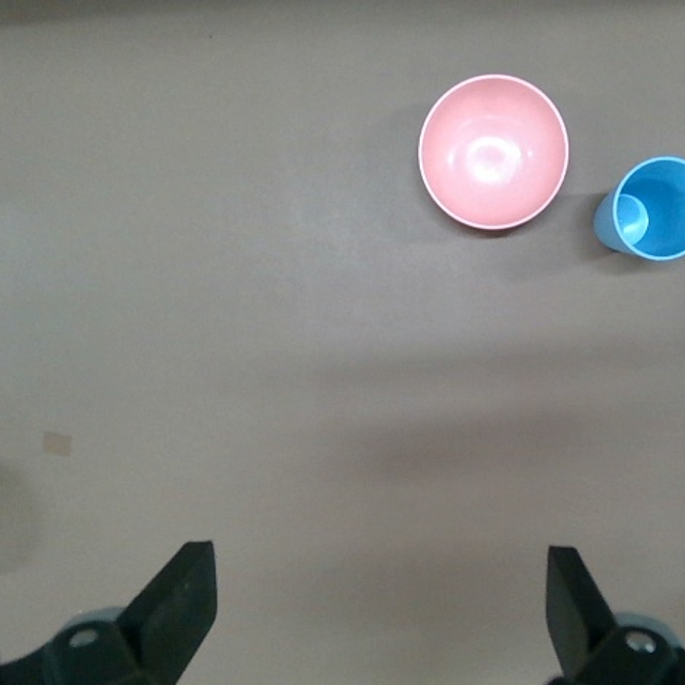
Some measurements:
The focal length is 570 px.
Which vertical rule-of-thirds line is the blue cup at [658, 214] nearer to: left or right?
Right
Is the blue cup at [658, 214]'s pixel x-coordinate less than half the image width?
No
